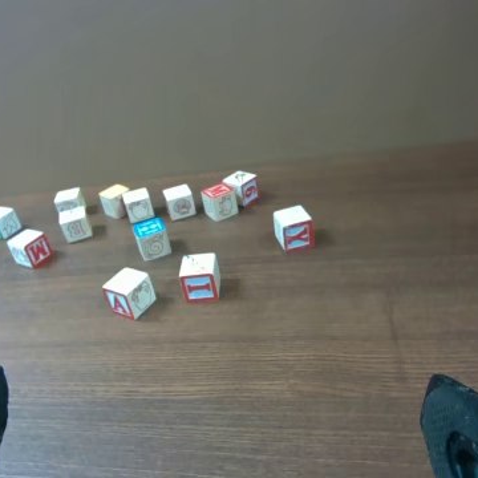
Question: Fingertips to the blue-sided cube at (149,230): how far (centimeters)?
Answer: The separation between the fingertips and the blue-sided cube at (149,230) measures 34.9cm.

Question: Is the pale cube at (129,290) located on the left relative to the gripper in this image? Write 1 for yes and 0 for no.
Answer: 1

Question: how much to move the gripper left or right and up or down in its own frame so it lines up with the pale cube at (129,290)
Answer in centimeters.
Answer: To center the pale cube at (129,290) on the tool axis, the gripper moves 7.2cm left and 11.6cm down.

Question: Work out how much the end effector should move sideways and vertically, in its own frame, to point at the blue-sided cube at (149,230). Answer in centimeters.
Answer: The in-plane displacement from the gripper axis to the blue-sided cube at (149,230) amounts to 6.8cm left and 10.2cm down.

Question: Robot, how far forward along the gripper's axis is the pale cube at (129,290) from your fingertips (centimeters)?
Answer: Measured along the approach axis, the fingertips are short of the pale cube at (129,290) by 23.4cm.

